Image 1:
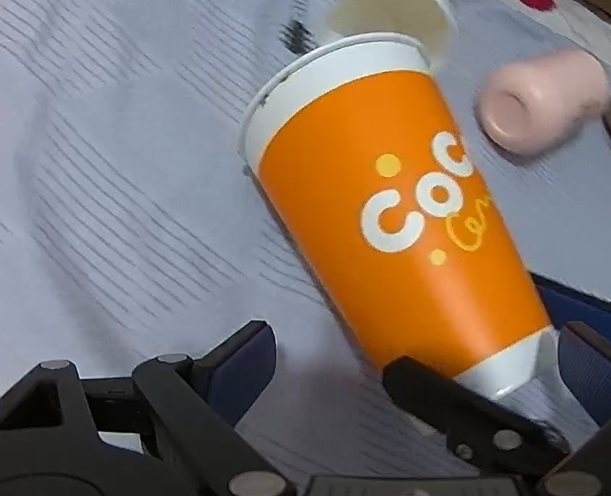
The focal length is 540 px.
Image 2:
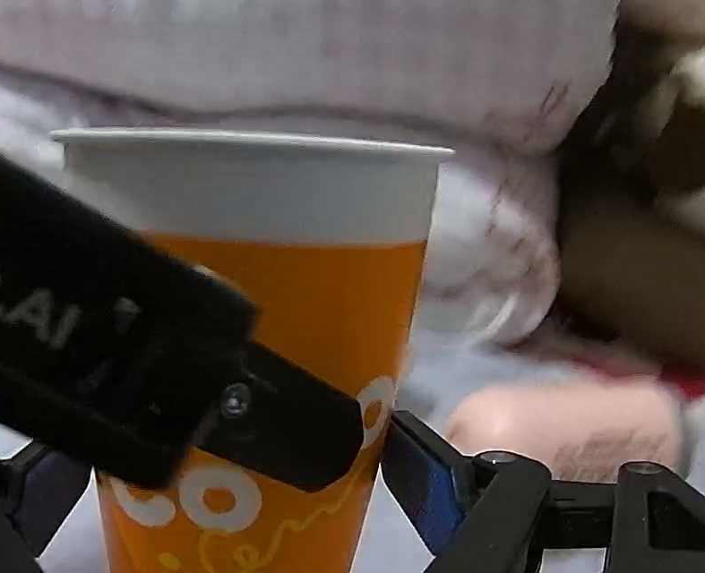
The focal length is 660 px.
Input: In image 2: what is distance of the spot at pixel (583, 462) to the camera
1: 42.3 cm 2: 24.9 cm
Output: 2
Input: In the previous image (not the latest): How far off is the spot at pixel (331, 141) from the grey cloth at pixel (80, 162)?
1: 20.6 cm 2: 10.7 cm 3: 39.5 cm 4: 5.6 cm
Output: 2
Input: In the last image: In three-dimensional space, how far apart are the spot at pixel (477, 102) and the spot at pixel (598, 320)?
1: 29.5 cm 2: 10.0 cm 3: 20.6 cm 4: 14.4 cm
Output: 3
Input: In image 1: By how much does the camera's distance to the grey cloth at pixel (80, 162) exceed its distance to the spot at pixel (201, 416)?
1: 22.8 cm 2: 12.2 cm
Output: 2
